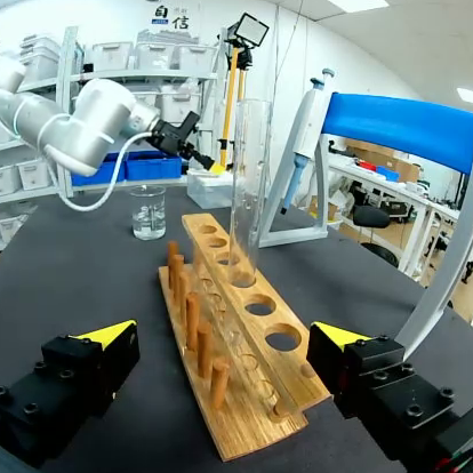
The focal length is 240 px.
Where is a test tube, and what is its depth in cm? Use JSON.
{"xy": [255, 111], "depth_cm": 12.3}
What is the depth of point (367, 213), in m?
1.331
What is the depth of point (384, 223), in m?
1.341
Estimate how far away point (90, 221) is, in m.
0.457
